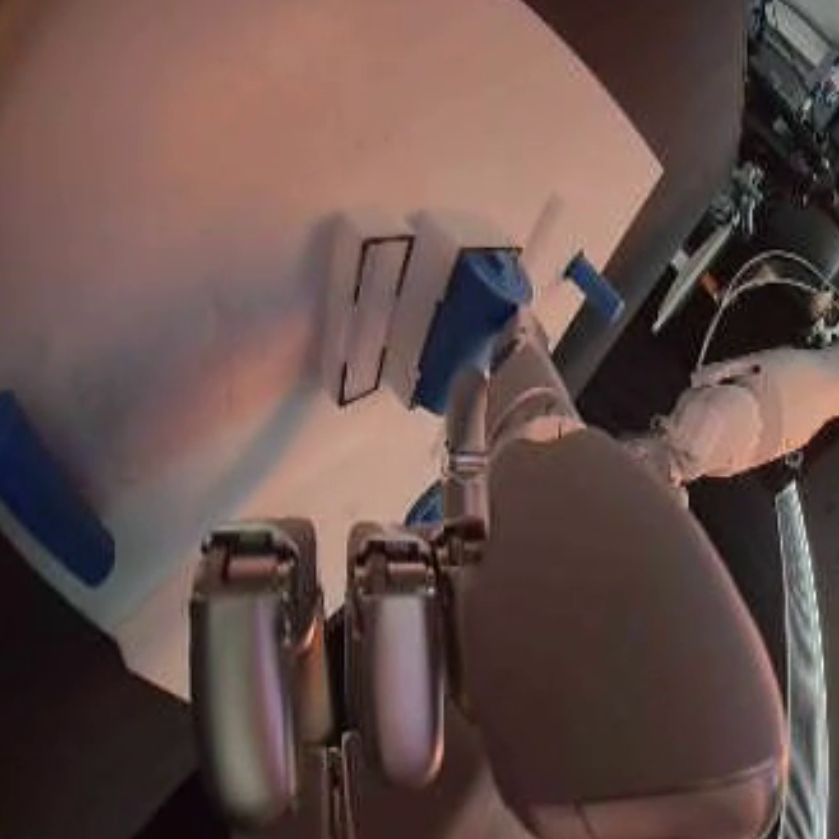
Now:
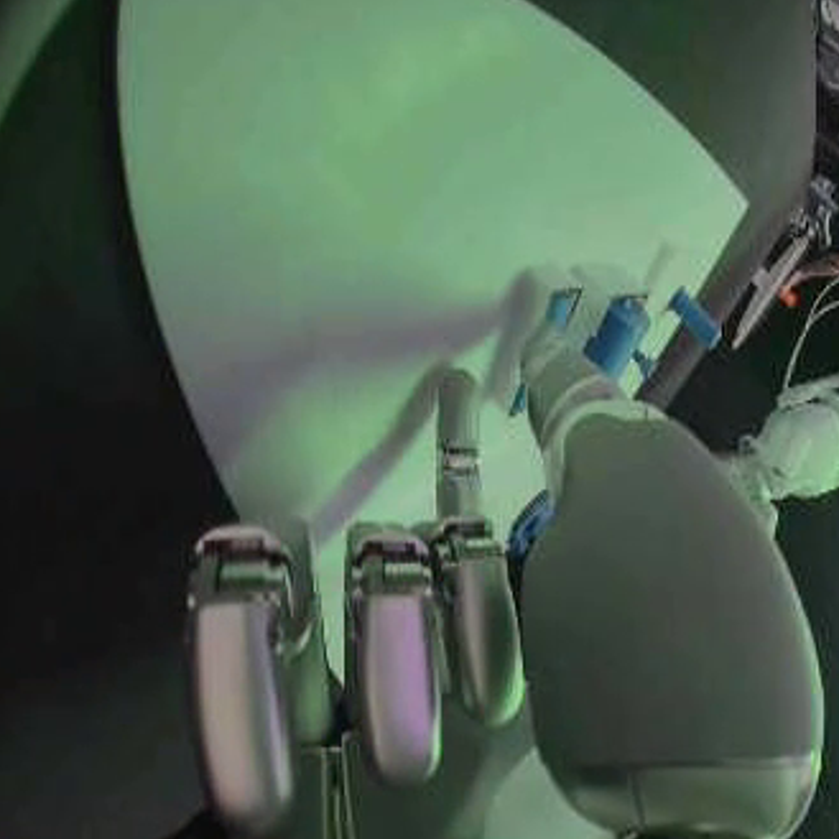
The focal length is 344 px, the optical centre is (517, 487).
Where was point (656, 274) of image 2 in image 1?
[542, 232]
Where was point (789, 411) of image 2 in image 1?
[702, 391]
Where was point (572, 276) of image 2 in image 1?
[406, 221]
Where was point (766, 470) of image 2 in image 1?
[677, 452]
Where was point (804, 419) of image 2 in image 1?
[718, 399]
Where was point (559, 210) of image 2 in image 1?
[381, 135]
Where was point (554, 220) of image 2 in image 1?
[374, 149]
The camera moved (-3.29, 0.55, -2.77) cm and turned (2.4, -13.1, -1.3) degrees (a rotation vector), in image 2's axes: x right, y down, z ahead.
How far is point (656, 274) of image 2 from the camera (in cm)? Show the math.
Match in image 1: (542, 232)
Lens distortion: too large to triangulate
Estimated depth ≈ 19.8 cm
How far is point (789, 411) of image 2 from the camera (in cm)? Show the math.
Match in image 1: (702, 391)
Lens distortion: too large to triangulate
Estimated depth ≈ 34.1 cm
